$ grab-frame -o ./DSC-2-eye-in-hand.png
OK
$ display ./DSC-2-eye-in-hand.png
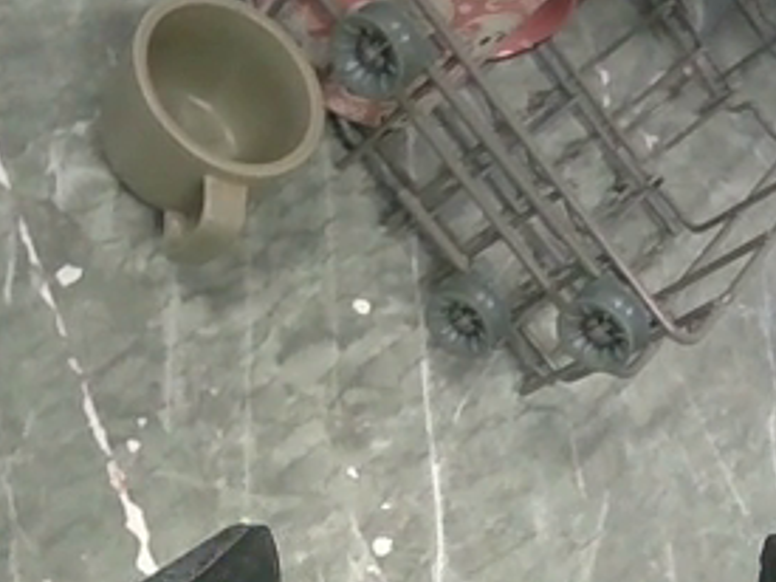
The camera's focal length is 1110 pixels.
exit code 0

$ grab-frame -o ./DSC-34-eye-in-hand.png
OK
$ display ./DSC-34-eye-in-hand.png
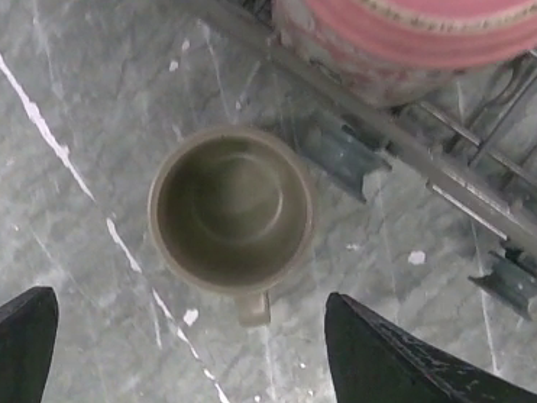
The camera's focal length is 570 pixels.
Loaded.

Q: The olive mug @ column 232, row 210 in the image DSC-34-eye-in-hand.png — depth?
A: 27 centimeters.
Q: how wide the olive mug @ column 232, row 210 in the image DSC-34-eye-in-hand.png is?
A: 6 centimeters.
